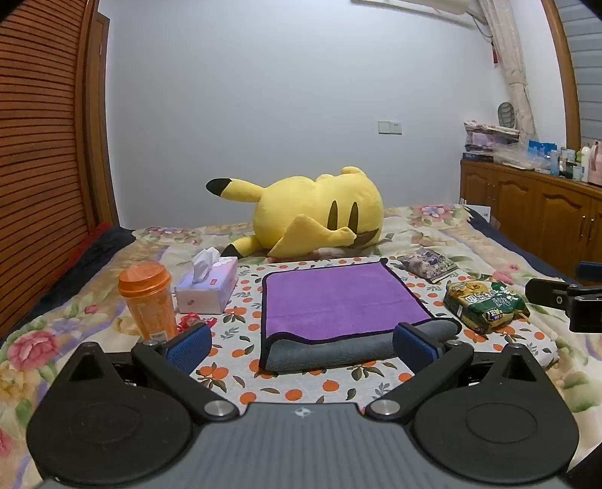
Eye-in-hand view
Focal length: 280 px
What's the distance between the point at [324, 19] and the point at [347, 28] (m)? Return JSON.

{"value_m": 0.173}

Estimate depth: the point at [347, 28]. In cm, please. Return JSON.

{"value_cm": 150.0}

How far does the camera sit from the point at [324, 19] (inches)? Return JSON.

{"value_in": 57.8}

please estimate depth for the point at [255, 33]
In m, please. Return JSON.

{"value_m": 1.471}

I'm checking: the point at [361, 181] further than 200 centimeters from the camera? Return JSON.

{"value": false}

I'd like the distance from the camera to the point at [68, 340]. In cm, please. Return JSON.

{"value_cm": 36.8}

